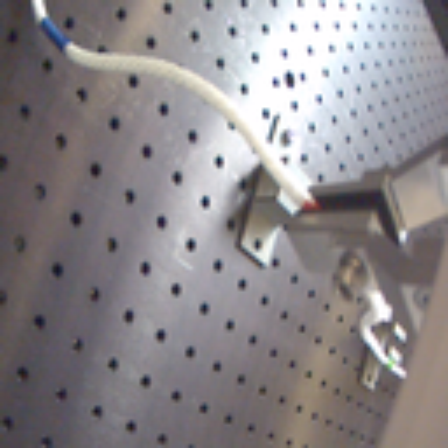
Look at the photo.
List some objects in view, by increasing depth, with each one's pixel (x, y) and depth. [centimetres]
1. metal bracket: [271, 208]; 26.7 cm
2. metal bracket: [372, 369]; 37.2 cm

